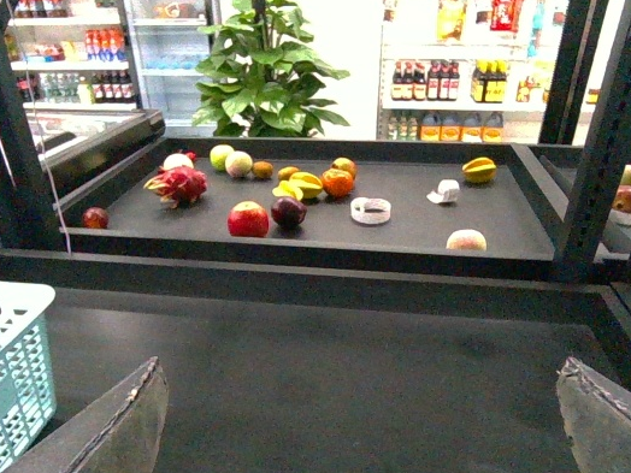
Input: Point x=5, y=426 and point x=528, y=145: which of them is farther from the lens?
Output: Point x=528, y=145
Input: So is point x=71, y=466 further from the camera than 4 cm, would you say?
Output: Yep
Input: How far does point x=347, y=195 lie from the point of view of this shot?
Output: ~131.8 cm
